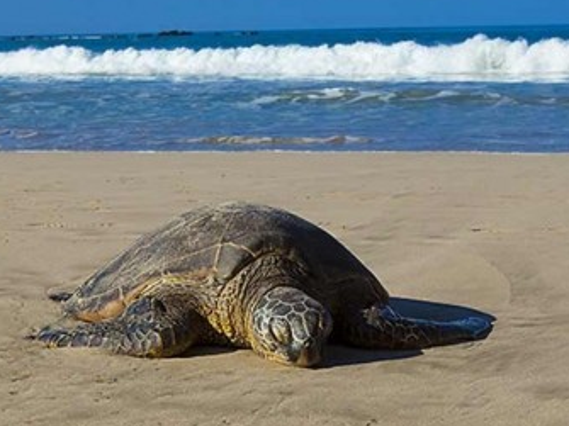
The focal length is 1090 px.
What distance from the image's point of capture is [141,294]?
5.76m

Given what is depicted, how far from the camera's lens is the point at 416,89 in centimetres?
2544

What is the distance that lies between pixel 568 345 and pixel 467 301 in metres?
1.10

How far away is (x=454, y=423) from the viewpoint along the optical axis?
4.22 meters

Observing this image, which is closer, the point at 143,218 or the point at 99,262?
the point at 99,262

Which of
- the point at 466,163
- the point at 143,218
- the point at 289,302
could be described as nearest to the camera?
the point at 289,302

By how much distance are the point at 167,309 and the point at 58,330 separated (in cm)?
60

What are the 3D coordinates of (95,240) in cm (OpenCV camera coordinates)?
(-142, 20, 813)

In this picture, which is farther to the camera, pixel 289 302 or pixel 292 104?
pixel 292 104

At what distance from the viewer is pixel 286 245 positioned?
562cm

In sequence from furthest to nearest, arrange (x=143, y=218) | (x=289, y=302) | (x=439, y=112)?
(x=439, y=112) → (x=143, y=218) → (x=289, y=302)

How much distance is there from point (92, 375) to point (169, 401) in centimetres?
56

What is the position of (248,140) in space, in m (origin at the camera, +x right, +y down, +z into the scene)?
(-0.53, -1.08, 16.08)

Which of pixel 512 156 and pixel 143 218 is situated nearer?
pixel 143 218

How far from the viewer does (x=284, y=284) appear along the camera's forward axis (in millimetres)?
5485

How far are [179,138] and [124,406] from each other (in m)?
12.3

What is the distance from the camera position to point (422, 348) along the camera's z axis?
17.7 ft

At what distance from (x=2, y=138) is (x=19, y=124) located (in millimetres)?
2169

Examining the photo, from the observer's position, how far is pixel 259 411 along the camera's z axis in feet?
14.4

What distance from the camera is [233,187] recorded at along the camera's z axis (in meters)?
10.9

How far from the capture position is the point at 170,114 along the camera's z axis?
20598mm

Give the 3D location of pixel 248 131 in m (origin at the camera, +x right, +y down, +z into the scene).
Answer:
(-0.57, -1.29, 17.30)

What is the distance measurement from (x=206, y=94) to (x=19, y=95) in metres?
4.71
